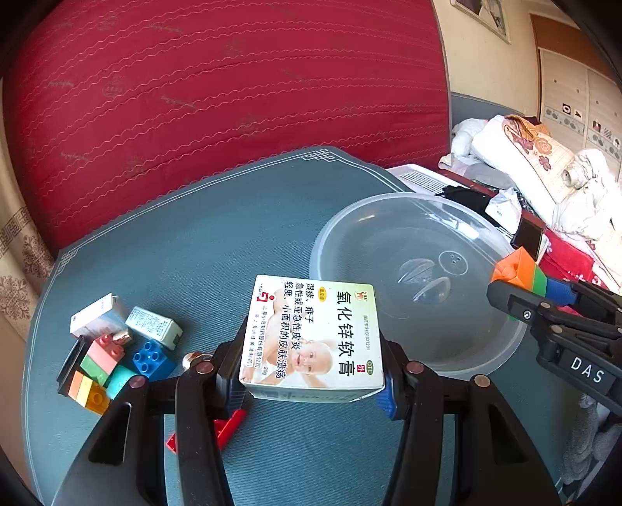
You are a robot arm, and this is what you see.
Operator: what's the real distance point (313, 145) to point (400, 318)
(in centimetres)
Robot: 58.4 centimetres
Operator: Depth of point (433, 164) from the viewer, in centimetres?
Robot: 90.2 centimetres
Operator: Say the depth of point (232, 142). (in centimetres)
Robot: 53.3 centimetres
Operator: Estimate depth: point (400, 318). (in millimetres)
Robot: 198 millimetres
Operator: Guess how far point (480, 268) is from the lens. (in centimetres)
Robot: 21.8 centimetres
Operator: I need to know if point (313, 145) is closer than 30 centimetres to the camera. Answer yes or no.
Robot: No
